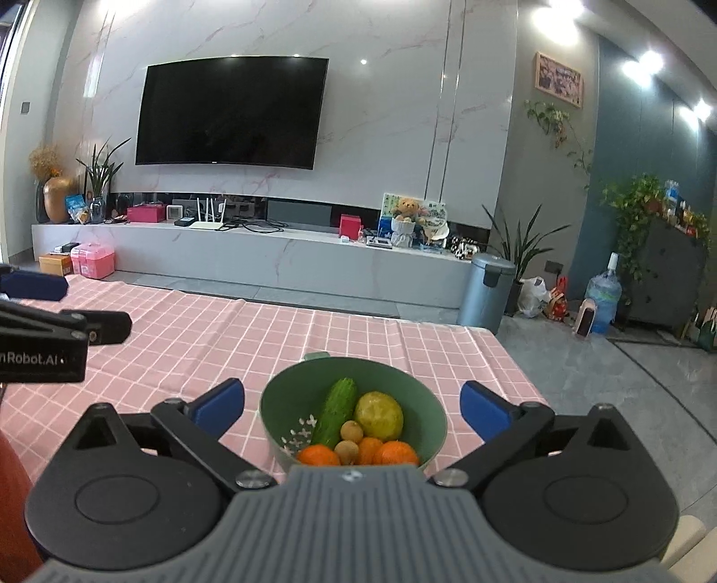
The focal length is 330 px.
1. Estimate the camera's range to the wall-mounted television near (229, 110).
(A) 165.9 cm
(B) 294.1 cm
A
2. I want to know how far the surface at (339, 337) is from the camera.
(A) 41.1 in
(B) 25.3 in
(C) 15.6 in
B
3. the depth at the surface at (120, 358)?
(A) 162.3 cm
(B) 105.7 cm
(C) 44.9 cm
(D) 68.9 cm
C
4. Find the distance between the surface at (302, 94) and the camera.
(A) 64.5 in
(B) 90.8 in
A
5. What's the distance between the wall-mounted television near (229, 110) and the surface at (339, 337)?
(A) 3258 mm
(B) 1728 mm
B
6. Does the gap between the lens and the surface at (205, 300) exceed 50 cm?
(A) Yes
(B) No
A
